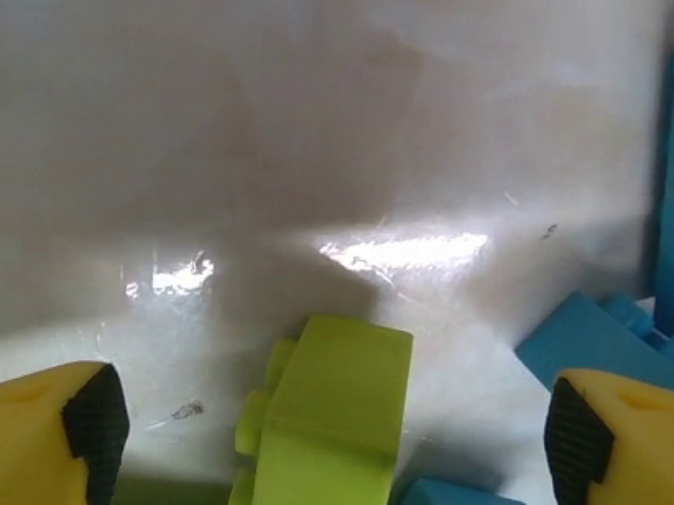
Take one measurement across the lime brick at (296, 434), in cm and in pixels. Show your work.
True size: about 2.4 cm
Edges: (238, 426), (398, 448)
Size in pixels = sqrt((398 - 238)^2 + (448 - 426)^2) = 162 px
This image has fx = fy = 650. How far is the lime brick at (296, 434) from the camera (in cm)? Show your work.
Distance = focal length * true size / size in pixels = 650 * 2.4 / 162 = 9.6 cm
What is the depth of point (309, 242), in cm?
11.4
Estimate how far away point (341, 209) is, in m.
0.114
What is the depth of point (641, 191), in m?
0.133
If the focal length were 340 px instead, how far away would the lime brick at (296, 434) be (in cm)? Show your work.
Distance = focal length * true size / size in pixels = 340 * 2.4 / 162 = 5.0 cm
